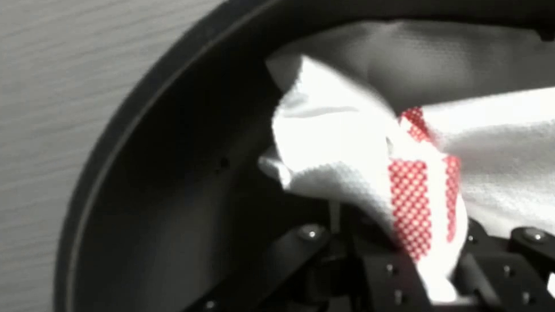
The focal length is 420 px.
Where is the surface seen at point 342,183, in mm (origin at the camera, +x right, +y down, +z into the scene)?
(18, 8, 117)

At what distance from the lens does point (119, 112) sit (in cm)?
18.0

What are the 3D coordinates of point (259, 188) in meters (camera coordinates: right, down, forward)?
(-0.008, 0.014, 0.185)

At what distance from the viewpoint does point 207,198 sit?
0.19 metres

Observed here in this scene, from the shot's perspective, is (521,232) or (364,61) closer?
(521,232)

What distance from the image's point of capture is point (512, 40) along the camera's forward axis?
0.14 m

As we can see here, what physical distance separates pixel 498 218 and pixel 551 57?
61mm

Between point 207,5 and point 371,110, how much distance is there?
0.08 meters

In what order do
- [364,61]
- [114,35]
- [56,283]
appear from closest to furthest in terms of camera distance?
[364,61], [114,35], [56,283]

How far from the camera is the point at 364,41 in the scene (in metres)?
0.15

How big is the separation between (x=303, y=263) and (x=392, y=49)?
0.278ft

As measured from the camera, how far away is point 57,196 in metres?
0.20

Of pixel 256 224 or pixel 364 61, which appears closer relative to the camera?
pixel 364 61

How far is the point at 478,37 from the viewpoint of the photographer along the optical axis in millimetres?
144

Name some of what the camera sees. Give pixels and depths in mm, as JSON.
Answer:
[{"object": "towel", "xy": [534, 161], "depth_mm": 137}]

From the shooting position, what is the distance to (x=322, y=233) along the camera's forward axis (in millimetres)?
119

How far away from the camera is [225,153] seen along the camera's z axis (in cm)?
18.0

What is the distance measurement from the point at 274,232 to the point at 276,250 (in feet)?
0.26
